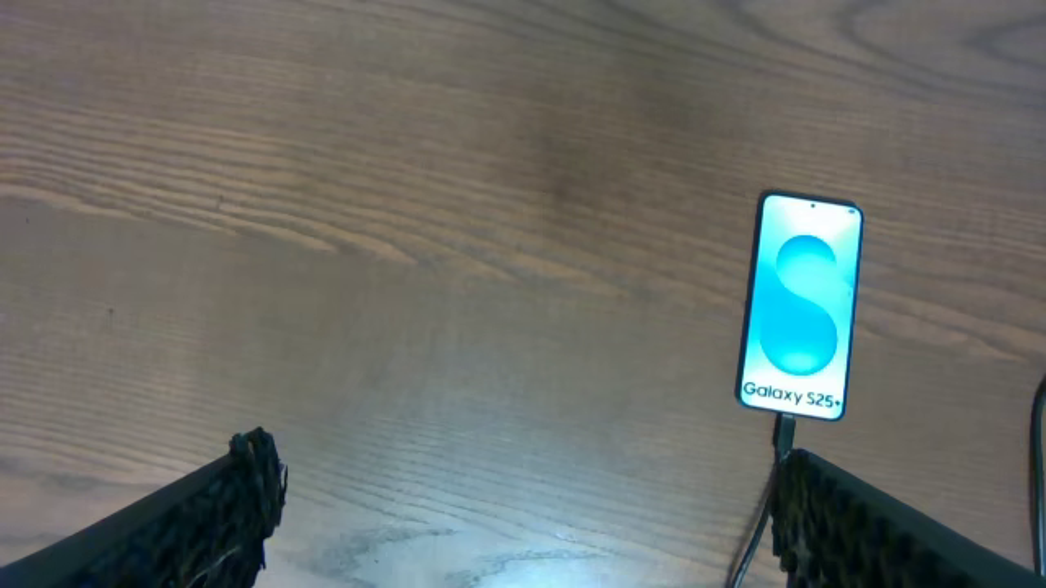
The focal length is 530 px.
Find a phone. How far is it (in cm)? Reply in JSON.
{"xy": [796, 335], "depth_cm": 37.5}
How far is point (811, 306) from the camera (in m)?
0.377
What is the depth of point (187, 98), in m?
0.411
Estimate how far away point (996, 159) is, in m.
0.399
